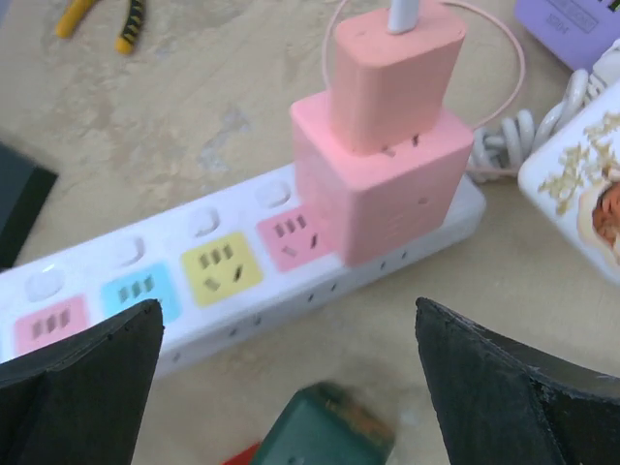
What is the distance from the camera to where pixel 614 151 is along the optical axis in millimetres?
134

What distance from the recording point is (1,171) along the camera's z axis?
14.81 inches

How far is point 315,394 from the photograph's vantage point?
8.96 inches

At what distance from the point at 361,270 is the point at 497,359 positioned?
121 mm

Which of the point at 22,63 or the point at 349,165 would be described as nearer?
the point at 349,165

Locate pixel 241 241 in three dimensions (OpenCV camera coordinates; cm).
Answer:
(-3.5, 0.5, 21.3)

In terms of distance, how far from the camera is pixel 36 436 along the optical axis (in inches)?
2.85

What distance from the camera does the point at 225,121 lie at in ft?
1.11

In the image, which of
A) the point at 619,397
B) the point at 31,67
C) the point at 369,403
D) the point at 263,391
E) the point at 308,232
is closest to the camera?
the point at 619,397

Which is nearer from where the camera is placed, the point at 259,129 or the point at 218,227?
the point at 218,227

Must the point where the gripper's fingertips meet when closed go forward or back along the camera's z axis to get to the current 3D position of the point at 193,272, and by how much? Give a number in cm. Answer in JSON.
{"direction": "forward", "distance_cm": 5.8}

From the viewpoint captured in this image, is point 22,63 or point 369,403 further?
point 22,63

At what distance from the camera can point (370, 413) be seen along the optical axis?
0.855 ft

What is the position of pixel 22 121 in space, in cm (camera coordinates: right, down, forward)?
(-29.6, -11.4, 41.9)

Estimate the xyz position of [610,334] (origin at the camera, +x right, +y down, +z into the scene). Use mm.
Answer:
(164, 56, 232)

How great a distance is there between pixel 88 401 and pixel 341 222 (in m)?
0.12

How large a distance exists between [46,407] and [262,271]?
0.438 feet

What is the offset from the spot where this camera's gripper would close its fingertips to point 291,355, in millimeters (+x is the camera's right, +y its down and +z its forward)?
(-6, 55, 136)

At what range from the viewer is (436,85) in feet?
0.49

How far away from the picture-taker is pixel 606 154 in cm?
13.6

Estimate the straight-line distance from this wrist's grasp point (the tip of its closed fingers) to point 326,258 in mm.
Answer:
64

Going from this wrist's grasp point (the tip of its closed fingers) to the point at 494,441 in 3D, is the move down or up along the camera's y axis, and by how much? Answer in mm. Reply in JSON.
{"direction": "down", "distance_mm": 18}

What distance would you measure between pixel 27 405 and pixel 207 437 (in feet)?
0.81

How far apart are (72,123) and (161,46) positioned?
0.12 meters

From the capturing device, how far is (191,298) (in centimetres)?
19.9

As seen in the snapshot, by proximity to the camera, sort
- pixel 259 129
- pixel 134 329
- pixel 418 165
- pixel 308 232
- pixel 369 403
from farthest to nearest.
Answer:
pixel 259 129
pixel 369 403
pixel 308 232
pixel 418 165
pixel 134 329

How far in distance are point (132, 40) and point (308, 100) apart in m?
0.28
